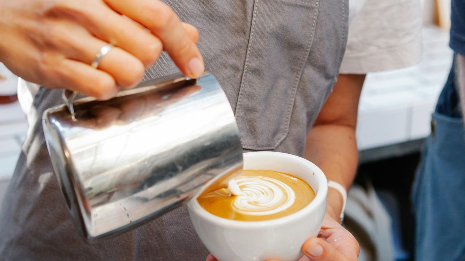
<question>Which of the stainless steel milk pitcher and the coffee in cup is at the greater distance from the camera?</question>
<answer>The coffee in cup</answer>
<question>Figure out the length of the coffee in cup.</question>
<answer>Approx. 7.6 centimetres</answer>
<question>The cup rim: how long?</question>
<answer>Approx. 8.0 centimetres</answer>
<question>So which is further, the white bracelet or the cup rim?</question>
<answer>The white bracelet</answer>
